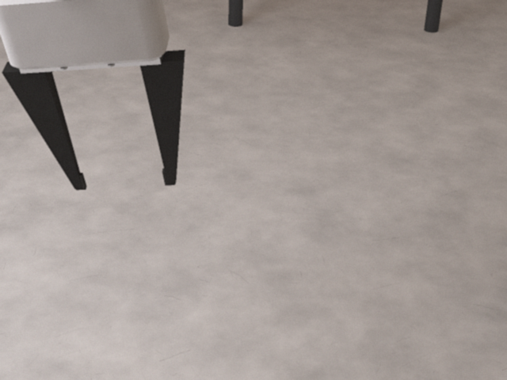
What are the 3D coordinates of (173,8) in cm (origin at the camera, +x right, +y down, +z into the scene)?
(-16.3, -36.8, 170.6)

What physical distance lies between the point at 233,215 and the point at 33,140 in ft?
1.12

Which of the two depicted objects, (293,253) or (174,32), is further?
(174,32)

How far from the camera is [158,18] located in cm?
56.8

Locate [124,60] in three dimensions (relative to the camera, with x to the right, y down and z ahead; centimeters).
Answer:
(-8.9, -8.9, 58.1)

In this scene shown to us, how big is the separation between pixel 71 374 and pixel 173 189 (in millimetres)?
350

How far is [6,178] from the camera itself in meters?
1.09

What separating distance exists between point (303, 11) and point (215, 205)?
784mm

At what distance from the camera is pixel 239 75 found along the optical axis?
1.41 meters

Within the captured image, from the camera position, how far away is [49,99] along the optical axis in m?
0.62

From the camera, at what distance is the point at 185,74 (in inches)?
55.35

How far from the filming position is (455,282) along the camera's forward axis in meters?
0.92

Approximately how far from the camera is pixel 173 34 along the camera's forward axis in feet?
5.16

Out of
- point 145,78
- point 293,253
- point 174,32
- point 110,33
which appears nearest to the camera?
point 110,33

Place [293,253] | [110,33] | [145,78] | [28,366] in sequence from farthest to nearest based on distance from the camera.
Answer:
1. [293,253]
2. [28,366]
3. [145,78]
4. [110,33]

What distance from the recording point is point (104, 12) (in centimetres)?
55.7

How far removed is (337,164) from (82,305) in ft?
1.42

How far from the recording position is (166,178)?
0.67 metres

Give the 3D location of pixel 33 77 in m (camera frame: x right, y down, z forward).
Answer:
(-0.159, -0.081, 0.608)

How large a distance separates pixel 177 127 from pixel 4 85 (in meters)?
0.80

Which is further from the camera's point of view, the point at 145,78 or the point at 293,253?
the point at 293,253

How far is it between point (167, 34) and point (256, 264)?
0.40m
